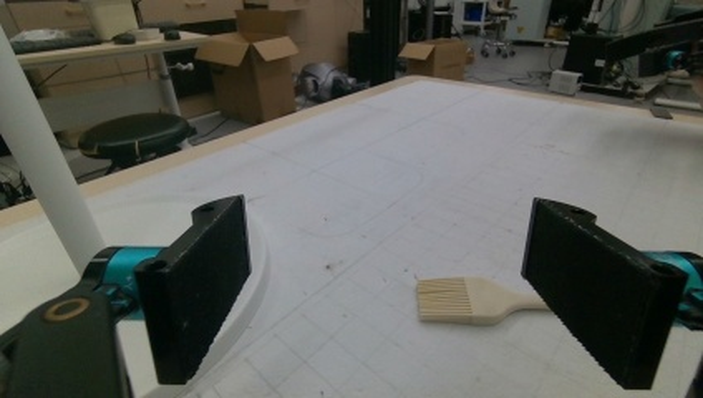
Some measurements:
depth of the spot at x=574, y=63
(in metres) 2.940 m
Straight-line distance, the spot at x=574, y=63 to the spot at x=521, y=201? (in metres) 3.315 m
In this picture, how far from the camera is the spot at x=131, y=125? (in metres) 1.138 m
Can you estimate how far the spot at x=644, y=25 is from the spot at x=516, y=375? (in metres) 3.568 m
